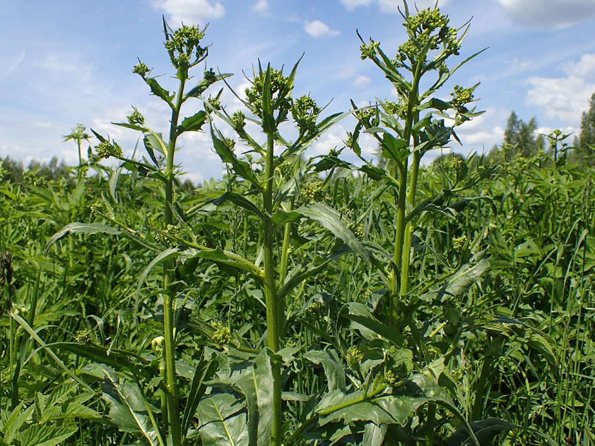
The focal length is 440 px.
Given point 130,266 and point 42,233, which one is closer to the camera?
point 130,266

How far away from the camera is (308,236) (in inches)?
65.9

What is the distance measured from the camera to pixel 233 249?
69.7 inches

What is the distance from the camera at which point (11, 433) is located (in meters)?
1.58

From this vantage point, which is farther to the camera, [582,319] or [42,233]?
[42,233]

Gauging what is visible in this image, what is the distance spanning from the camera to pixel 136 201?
195 inches

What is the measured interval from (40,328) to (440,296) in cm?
190

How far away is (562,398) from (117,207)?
3.44 m

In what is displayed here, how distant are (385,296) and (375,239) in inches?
58.8

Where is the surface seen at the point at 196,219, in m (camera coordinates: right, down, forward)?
(-0.90, -0.03, 3.92)

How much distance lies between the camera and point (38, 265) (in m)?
3.00

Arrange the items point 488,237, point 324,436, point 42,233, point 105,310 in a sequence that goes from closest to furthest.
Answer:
point 324,436 < point 488,237 < point 105,310 < point 42,233

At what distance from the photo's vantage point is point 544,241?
3.15 m

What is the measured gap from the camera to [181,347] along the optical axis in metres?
3.01

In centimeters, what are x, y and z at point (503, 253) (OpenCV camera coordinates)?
(126, 19, 264)

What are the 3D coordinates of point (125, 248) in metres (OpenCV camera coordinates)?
(-1.41, 0.21, 3.62)

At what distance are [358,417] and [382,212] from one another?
2538 millimetres

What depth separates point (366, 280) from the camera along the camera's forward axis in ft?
9.41

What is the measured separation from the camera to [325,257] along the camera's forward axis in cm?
146

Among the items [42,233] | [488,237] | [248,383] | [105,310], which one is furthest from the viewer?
[42,233]

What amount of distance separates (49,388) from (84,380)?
1.51ft

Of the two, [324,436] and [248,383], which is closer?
[248,383]

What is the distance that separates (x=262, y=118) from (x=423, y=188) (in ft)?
8.40
